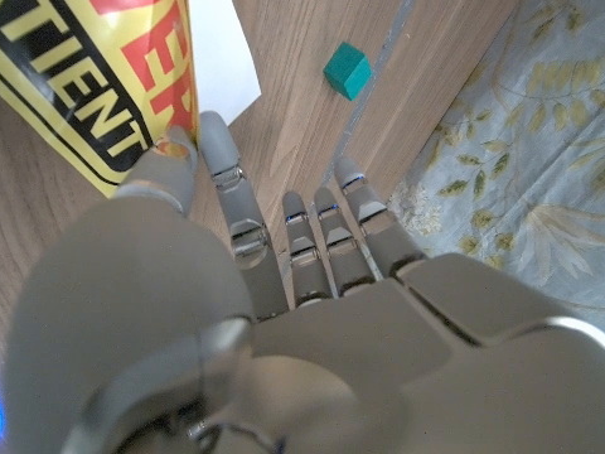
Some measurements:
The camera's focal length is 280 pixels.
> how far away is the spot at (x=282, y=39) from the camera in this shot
The camera is separated from the spot at (x=282, y=39) by 0.198 meters.
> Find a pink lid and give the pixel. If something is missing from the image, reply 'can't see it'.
can't see it
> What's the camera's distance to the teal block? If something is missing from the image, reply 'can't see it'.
Looking through the camera, the teal block is about 0.233 meters away.
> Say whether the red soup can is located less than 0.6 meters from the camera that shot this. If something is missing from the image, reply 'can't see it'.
can't see it
